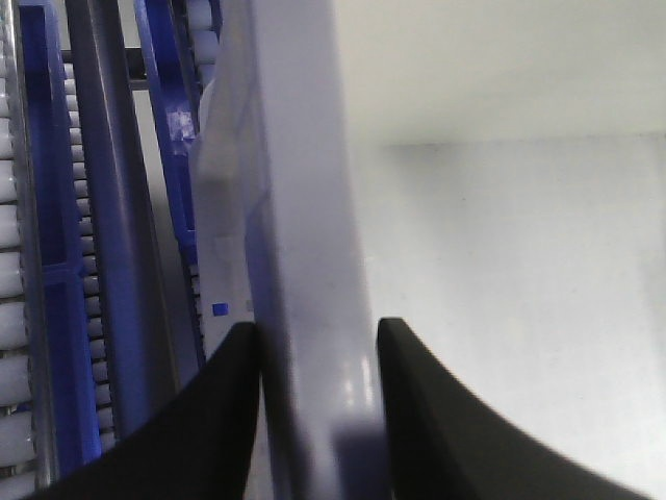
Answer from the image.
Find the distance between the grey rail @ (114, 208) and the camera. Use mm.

roughly 331 millimeters

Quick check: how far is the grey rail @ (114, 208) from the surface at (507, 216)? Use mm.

roughly 252 millimeters

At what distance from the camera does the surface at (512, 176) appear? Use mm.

roughly 341 millimeters

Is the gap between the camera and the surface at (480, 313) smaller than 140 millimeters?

no

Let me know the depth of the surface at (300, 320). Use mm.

roughly 96 millimeters

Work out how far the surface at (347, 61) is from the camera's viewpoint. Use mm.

roughly 208 millimeters

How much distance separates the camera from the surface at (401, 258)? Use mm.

roughly 314 millimeters

